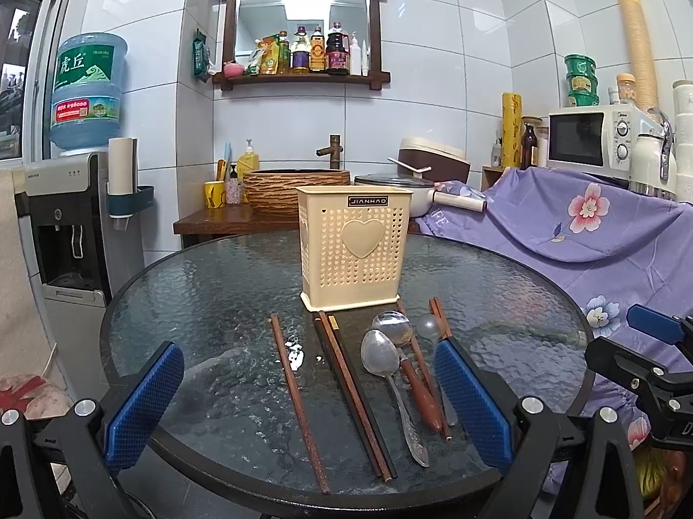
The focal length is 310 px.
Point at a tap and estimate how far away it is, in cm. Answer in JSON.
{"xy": [335, 153], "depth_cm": 126.5}
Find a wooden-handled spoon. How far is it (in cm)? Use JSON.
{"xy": [395, 327], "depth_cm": 32.9}
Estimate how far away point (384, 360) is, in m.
0.282
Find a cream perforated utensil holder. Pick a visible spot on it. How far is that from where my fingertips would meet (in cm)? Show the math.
Where the fingertips would meet: pixel (309, 333), depth ≈ 13.1 cm
Cream perforated utensil holder: pixel (354, 248), depth ≈ 38.8 cm
Forward = object depth - fingertip depth = 38.8 - 13.1 = 25.7 cm
Right of the fingertips ≈ 5.6 cm
Down from the fingertips ≈ -3.9 cm
Total distance = √(forward² + right² + down²) = √(25.7² + 5.6² + (-3.9)²) = 26.6 cm
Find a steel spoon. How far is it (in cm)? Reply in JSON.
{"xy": [382, 360], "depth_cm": 28.3}
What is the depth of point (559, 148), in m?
0.873
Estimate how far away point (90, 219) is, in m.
0.738
